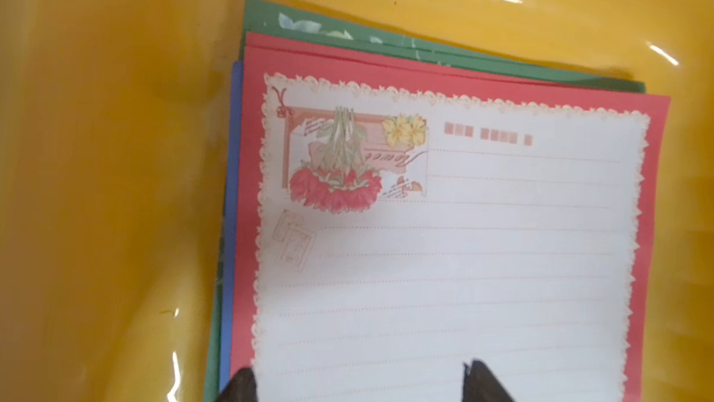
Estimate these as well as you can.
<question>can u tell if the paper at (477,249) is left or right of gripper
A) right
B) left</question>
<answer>A) right</answer>
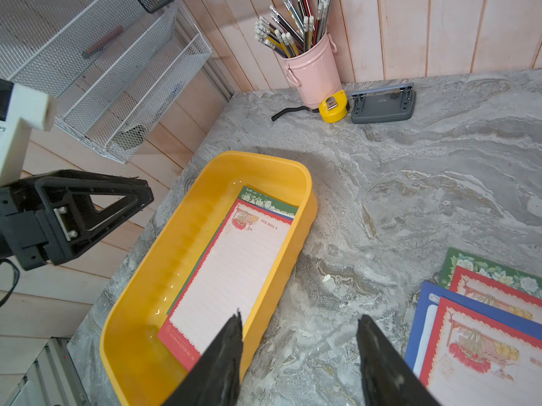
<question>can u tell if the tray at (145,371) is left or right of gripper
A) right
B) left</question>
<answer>B) left</answer>
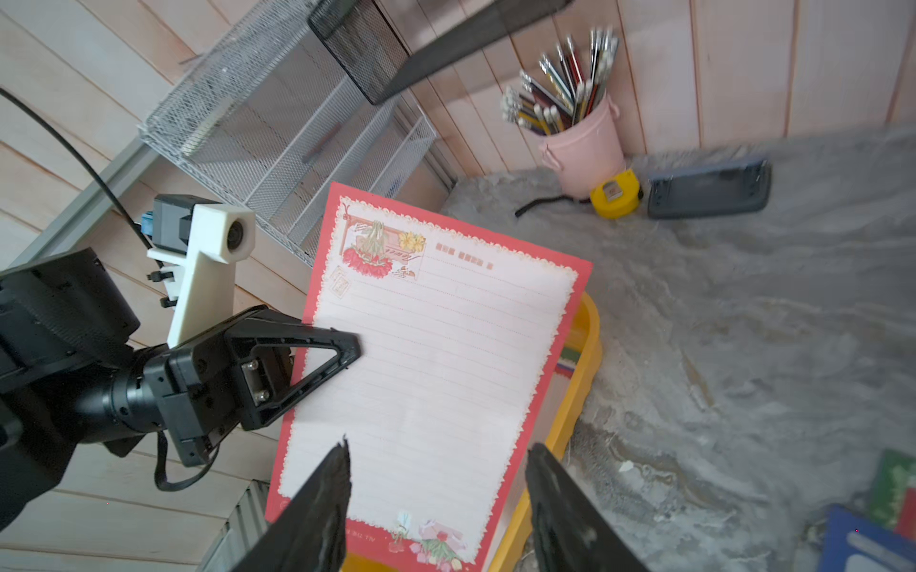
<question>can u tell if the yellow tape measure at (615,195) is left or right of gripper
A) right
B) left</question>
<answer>A) right</answer>
